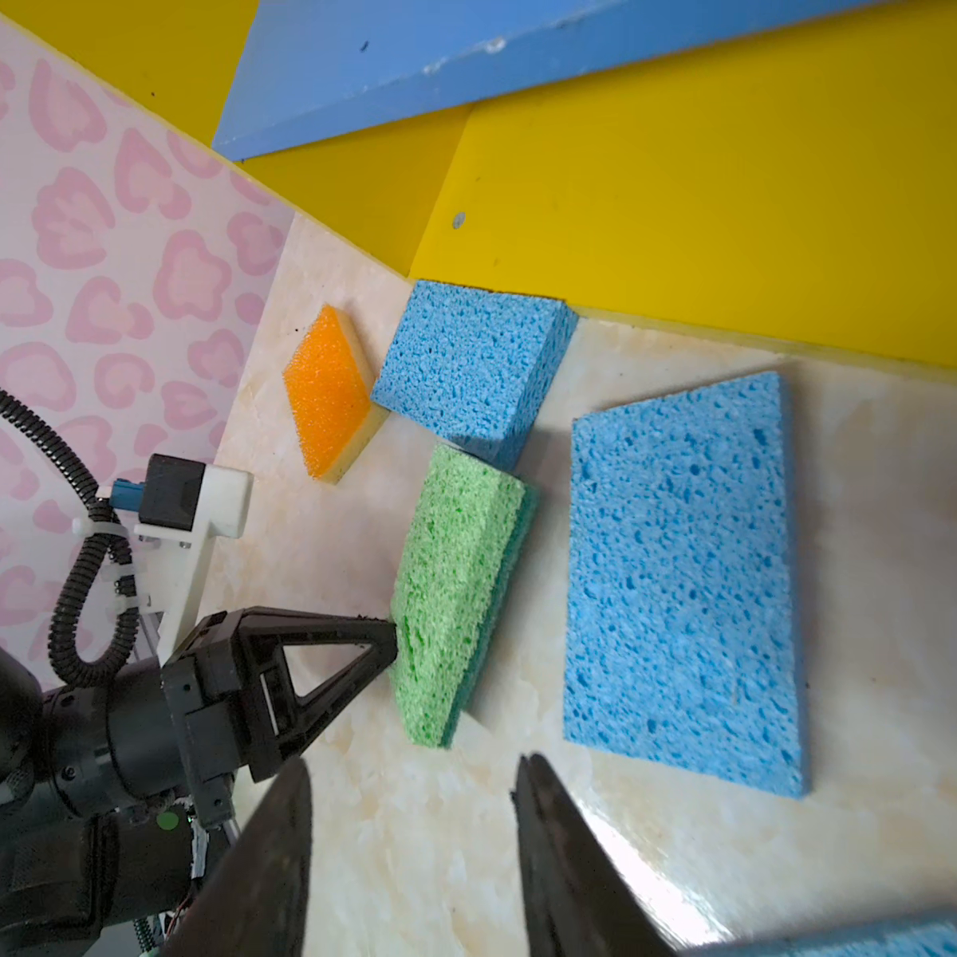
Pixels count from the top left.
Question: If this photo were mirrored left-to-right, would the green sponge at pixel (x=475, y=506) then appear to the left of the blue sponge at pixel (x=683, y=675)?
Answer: no

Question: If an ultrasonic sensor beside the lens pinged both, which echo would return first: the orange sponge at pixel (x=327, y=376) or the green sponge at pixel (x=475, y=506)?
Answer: the green sponge

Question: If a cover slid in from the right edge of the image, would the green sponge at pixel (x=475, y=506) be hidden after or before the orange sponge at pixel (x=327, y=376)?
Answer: before

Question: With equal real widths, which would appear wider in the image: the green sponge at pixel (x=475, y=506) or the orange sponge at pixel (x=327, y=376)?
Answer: the green sponge

